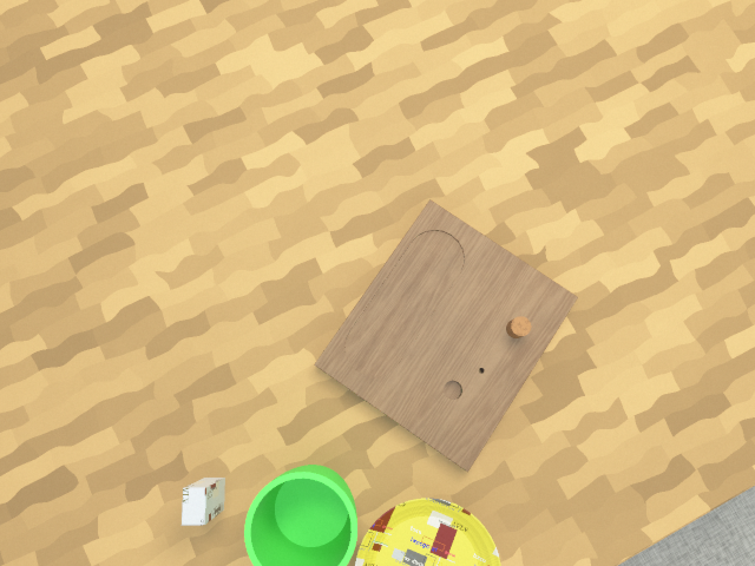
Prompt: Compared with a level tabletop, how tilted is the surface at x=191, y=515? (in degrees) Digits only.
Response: 0

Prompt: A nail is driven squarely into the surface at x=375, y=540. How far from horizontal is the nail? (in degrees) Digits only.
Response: 50

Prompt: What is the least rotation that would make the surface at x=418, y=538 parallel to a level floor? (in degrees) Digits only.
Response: 0

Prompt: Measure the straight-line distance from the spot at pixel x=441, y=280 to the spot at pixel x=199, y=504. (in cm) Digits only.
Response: 26

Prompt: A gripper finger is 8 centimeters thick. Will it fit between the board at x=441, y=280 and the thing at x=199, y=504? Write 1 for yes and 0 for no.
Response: 1

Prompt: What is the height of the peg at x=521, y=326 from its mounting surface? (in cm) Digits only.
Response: 2

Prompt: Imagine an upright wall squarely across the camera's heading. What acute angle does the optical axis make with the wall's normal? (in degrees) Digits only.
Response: 79

